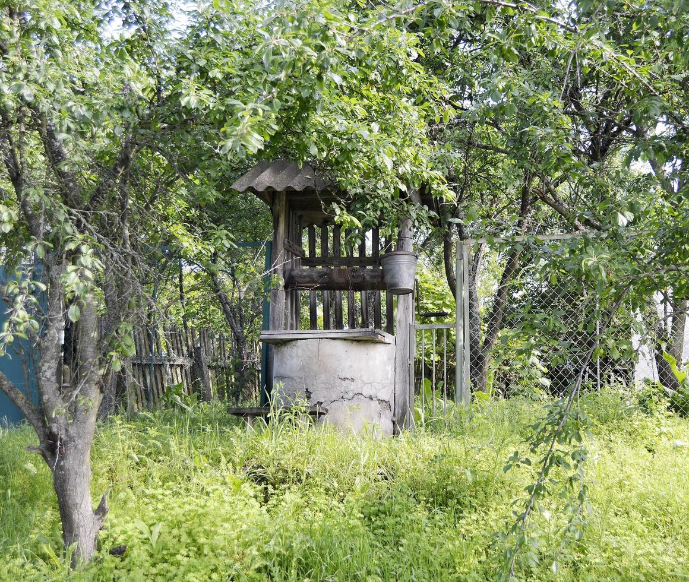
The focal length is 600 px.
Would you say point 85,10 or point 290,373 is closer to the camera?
point 85,10

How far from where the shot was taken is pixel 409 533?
3.24 m

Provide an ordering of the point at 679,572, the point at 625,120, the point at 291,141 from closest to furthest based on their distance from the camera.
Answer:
the point at 679,572
the point at 291,141
the point at 625,120

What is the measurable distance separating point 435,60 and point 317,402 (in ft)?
15.0

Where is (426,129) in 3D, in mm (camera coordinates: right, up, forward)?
(752, 1474, 5480)

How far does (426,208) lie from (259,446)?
282 centimetres

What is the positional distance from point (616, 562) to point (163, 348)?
22.5ft

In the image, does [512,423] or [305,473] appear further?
[512,423]

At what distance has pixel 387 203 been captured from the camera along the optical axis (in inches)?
206

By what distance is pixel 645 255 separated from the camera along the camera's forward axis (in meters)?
2.60

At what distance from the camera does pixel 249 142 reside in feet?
6.90

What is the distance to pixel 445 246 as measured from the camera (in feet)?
26.6

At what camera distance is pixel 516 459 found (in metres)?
2.54

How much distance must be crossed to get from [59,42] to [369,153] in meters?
2.12

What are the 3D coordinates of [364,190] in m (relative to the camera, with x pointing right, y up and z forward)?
(0.17, 0.85, 5.09)

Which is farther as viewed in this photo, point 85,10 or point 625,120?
point 625,120

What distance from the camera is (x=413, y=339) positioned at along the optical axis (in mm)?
5863

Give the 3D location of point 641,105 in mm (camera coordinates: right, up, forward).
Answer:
(1195, 746, 2410)

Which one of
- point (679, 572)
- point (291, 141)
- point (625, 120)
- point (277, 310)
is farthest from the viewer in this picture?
point (625, 120)

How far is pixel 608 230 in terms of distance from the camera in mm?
2418

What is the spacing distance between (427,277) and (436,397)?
3222mm

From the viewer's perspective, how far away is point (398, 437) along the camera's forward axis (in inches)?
186

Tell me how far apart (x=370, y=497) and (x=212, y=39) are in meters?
3.11
